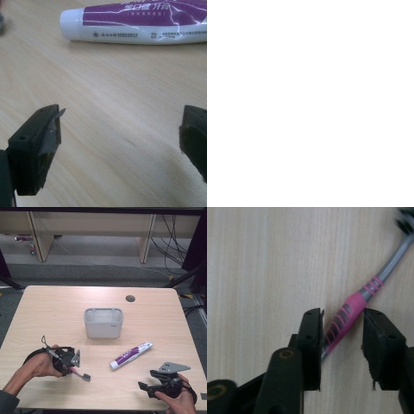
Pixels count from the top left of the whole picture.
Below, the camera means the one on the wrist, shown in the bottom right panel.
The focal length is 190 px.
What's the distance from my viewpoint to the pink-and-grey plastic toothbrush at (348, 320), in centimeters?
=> Estimated at 9.4 cm.
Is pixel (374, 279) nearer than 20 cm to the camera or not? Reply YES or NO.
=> YES
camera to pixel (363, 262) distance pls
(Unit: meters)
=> It's roughly 0.109 m from the lens.
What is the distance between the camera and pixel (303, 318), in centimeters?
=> It's about 8.8 cm away.
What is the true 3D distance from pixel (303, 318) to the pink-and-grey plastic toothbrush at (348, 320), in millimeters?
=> I'd say 23 mm.
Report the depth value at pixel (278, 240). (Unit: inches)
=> 4.8 in from the camera.
